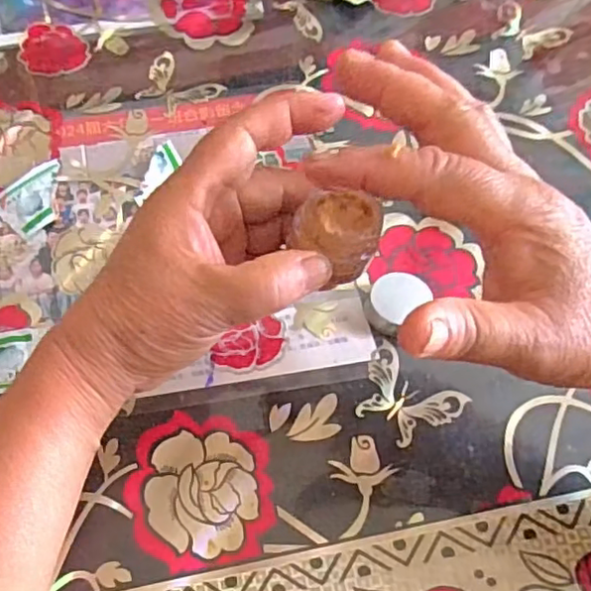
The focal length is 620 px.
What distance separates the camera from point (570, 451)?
1.087 feet

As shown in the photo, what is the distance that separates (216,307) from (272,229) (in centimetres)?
6.0

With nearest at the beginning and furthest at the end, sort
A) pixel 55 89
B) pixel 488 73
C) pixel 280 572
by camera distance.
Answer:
pixel 280 572
pixel 55 89
pixel 488 73

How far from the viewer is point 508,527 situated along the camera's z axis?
303mm

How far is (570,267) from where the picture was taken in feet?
0.76

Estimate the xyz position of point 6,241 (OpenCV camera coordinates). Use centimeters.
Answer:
(-17.1, -3.2, 35.0)

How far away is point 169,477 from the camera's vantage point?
0.29 metres

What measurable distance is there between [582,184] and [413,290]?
0.14 m

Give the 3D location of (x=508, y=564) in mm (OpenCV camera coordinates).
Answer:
(97, 126, 293)

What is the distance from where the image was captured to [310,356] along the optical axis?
33.8cm

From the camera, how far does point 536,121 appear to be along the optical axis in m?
0.45

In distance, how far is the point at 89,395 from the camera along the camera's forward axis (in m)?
0.23

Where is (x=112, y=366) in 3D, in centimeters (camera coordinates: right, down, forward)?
(-7.2, 2.8, 23.3)

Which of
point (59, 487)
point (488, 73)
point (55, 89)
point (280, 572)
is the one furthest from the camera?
point (488, 73)

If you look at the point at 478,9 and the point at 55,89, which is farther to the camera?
the point at 478,9

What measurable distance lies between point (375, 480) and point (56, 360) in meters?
0.17

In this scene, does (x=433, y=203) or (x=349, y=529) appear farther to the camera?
(x=349, y=529)

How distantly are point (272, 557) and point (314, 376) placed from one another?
9.8 centimetres

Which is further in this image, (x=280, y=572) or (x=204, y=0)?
(x=204, y=0)

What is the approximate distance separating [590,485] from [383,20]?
336 millimetres

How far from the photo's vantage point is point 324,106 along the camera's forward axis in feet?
0.83

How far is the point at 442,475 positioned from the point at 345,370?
0.07 meters

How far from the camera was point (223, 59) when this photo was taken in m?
0.45
